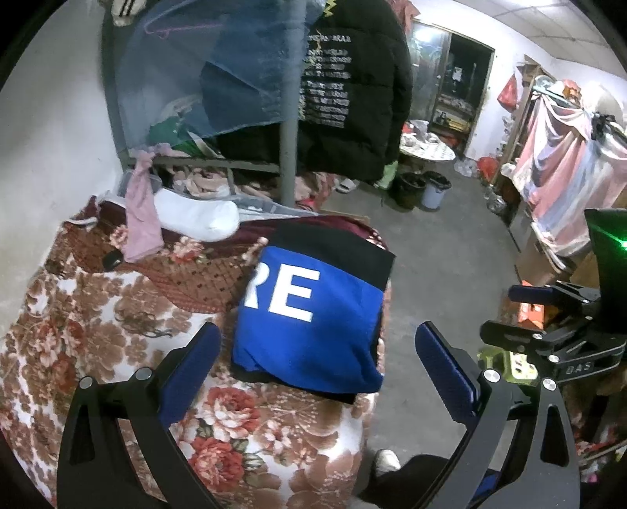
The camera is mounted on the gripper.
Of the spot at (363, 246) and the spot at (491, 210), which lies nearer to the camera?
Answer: the spot at (363, 246)
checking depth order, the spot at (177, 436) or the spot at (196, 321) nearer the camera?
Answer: the spot at (177, 436)
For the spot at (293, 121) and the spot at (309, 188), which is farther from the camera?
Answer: the spot at (309, 188)
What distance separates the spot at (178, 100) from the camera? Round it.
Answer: ~0.88 m
